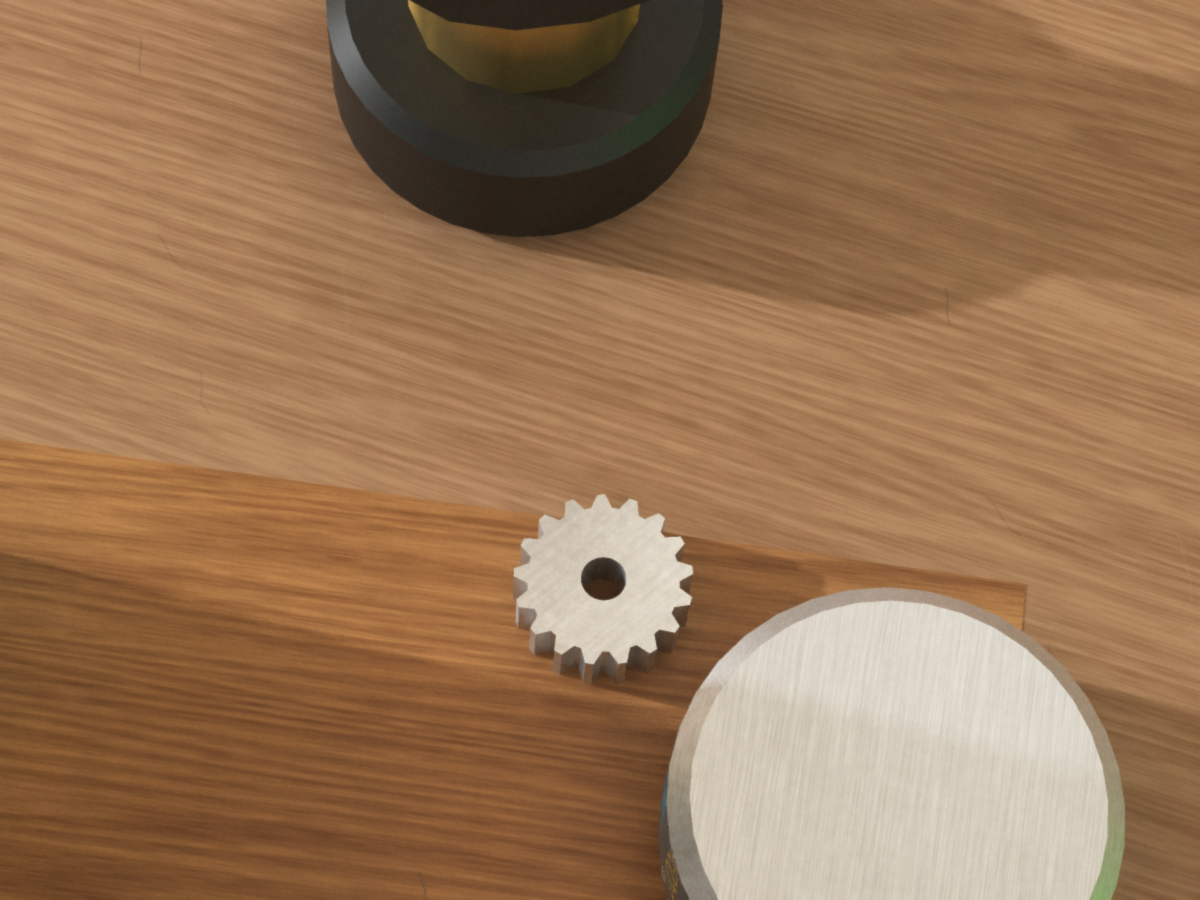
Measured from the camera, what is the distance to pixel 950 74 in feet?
2.011

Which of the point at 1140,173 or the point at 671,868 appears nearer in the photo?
the point at 671,868

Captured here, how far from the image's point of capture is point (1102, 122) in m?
0.610

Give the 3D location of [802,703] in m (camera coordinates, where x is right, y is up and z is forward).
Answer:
(0.038, -0.047, 0.522)

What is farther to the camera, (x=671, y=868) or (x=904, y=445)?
(x=904, y=445)

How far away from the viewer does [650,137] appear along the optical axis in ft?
1.868

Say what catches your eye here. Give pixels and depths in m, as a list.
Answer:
- gear [612, 559]: 0.554 m

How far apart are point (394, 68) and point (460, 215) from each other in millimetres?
35

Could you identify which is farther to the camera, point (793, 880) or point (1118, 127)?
point (1118, 127)

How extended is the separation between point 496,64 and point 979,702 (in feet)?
0.517

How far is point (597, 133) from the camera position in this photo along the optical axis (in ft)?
1.854

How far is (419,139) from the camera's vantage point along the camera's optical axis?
56.6 centimetres

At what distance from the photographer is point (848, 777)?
20.36 inches

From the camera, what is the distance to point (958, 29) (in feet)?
2.025

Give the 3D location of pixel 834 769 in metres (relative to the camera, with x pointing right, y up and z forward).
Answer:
(0.043, -0.059, 0.518)

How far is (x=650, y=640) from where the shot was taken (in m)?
0.548

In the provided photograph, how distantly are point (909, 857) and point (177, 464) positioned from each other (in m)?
0.170

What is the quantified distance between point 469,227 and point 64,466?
97mm
